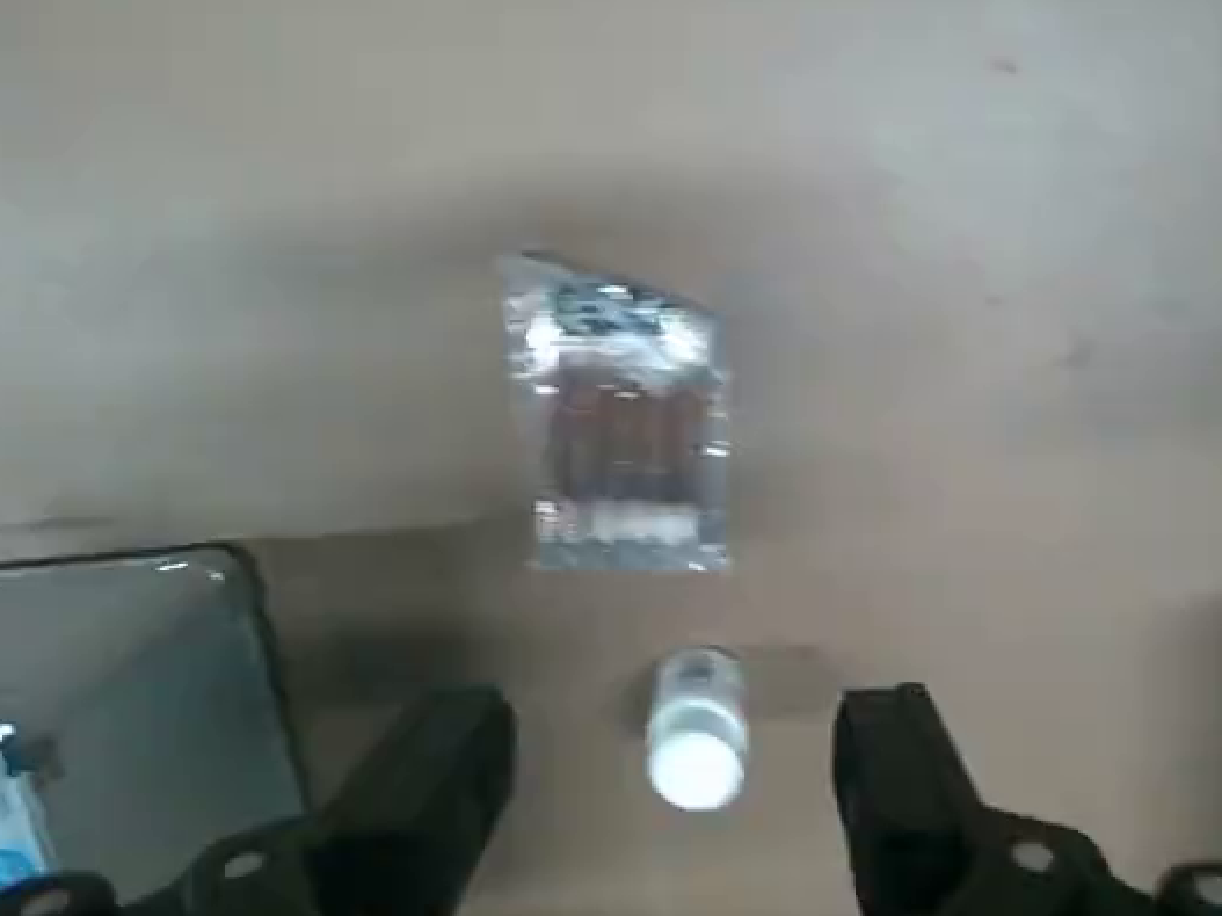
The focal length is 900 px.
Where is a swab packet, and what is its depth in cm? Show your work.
Position in the image: (613, 434)
Opposite edges: (613, 274), (623, 566)
Size in pixels = sqrt((623 - 613)^2 + (566 - 274)^2) = 292 px
Physical size ≈ 11.0 cm
Depth = focal length * physical size / size in pixels = 900 * 11.0 / 292 = 33.9 cm
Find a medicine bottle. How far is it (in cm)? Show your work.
Position in the image: (694, 729)
Opposite edges: (645, 729), (747, 729)
Size in pixels = 747 - 645 = 102 px
Physical size ≈ 3.6 cm
Depth = focal length * physical size / size in pixels = 900 * 3.6 / 102 = 31.8 cm
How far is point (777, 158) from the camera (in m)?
0.304
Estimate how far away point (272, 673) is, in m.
0.352
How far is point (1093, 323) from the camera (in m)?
0.318
